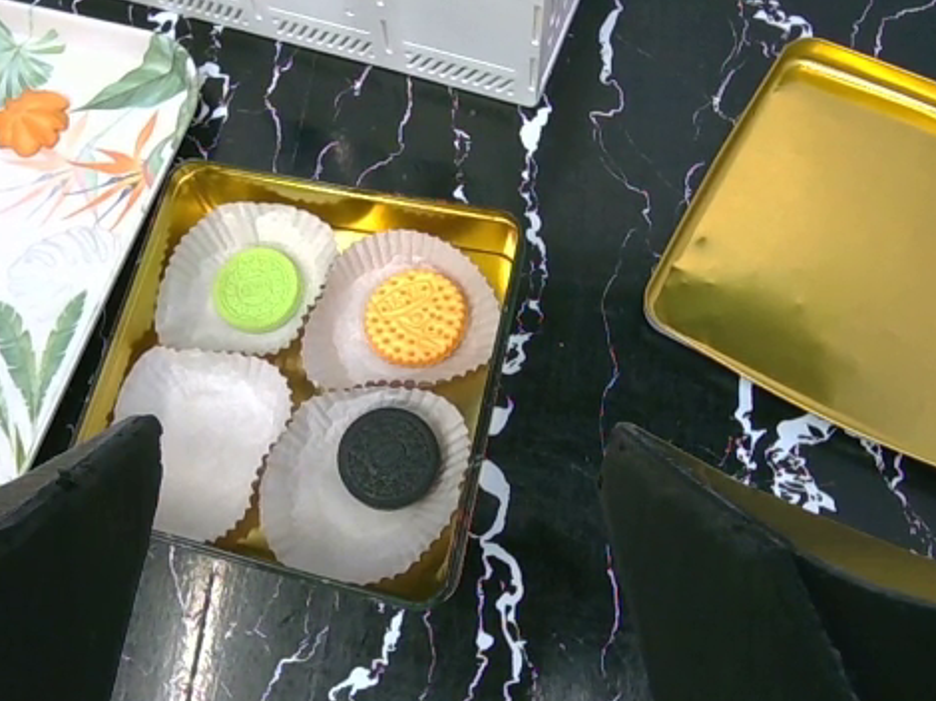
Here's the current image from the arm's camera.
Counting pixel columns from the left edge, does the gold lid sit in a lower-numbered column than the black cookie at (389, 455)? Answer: no
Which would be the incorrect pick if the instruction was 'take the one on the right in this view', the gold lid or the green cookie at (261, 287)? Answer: the green cookie
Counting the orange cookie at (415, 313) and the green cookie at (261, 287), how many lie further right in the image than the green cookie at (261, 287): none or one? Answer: one
